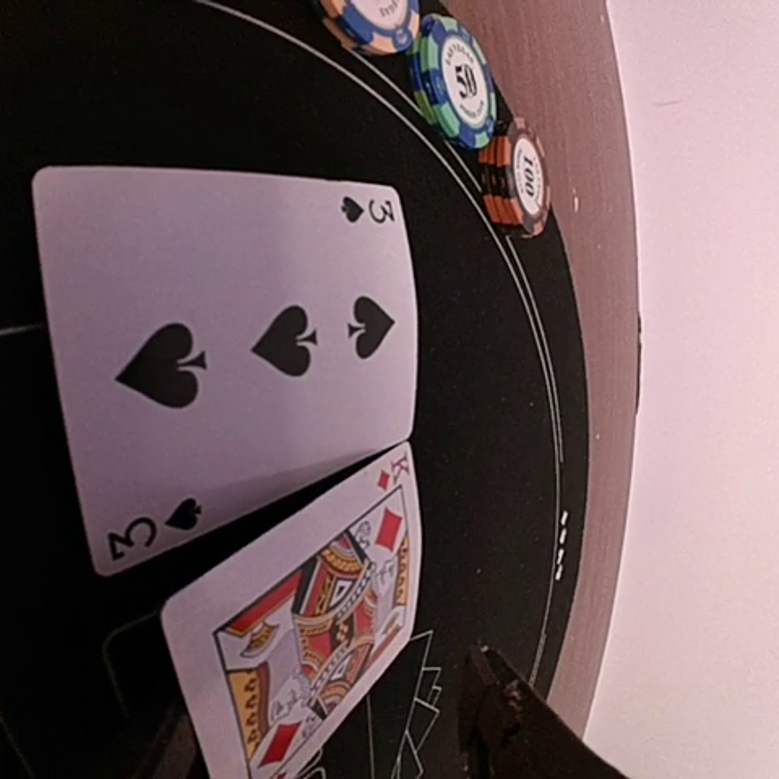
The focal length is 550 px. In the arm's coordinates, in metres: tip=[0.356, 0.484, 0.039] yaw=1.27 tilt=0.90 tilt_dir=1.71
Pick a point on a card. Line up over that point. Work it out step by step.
Card: pixel (232, 315)
Going straight down, the gripper lands at: (284, 653)
Gap right in the image ≈ -0.007 m
Gap up in the image ≈ 0.067 m
Image right, in the arm's axes = (cos(yaw), sin(yaw)) = (cos(1.27), sin(1.27)) = (0.296, 0.955)
Image up, in the arm's axes = (-sin(yaw), cos(yaw)) = (-0.955, 0.296)
Move = gap right × image right + gap up × image up = -0.007 × (0.296, 0.955) + 0.067 × (-0.955, 0.296) = (-0.066, 0.013) m
Target = tip + move = (0.356, 0.484) + (-0.066, 0.013) = (0.290, 0.497) m
Distance to move = √((-0.066)² + 0.013²) = 0.067 m
Already lined up (within 0.02 m)? 0.067 ≥ 0.02, so no
